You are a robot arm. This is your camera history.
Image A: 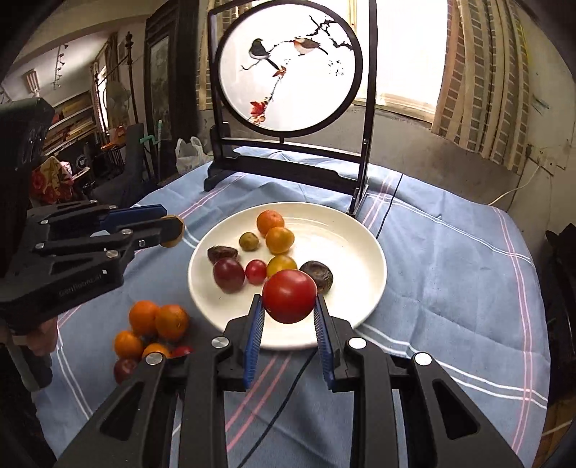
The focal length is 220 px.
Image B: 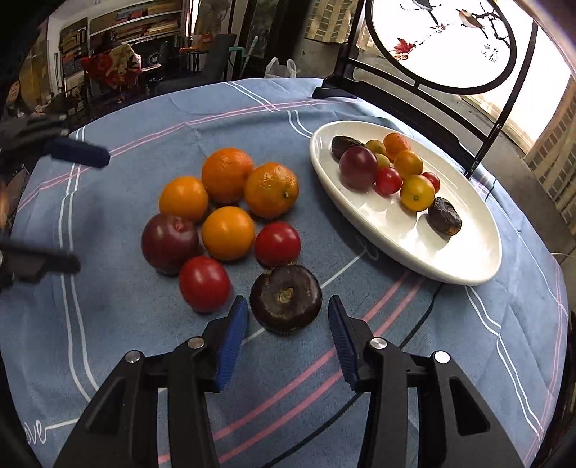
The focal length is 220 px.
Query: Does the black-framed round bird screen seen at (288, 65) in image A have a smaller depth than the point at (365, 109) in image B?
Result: Yes.
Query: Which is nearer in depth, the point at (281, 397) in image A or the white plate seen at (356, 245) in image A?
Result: The point at (281, 397) in image A.
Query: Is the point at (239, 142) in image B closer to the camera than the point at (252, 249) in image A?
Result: Yes.
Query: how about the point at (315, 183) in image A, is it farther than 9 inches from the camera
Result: Yes.
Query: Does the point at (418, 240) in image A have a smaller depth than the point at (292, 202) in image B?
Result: No.
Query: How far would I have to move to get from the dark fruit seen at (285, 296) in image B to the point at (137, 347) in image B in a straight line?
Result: Around 3.9 inches.
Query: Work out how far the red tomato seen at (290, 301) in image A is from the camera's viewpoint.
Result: Around 4.4 inches.
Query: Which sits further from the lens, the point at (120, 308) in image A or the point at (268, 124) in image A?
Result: The point at (268, 124) in image A.
